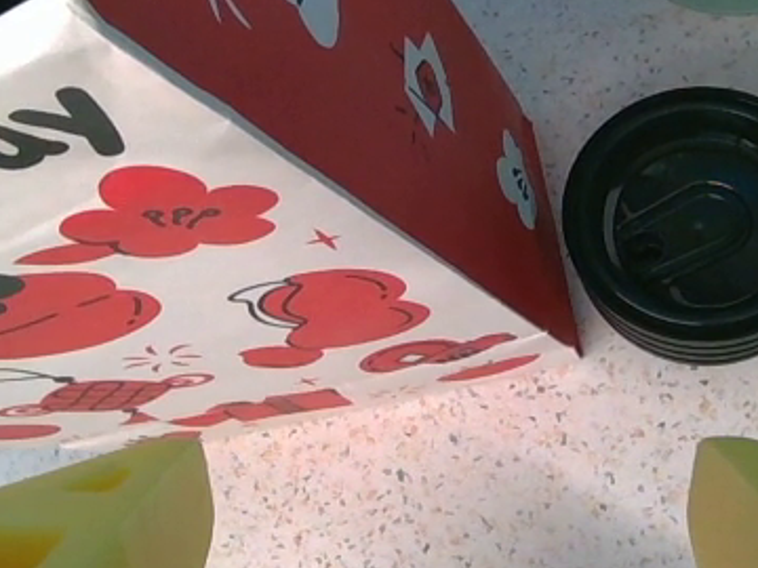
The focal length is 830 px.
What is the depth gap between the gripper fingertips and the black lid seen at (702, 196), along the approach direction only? 188 millimetres
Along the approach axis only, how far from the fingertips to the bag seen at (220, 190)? 63 millimetres
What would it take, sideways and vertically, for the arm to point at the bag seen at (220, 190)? Left 41 millimetres; up 4 millimetres
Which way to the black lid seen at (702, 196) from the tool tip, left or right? Right
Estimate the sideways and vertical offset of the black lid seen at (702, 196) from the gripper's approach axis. Right 91 millimetres; down 63 millimetres
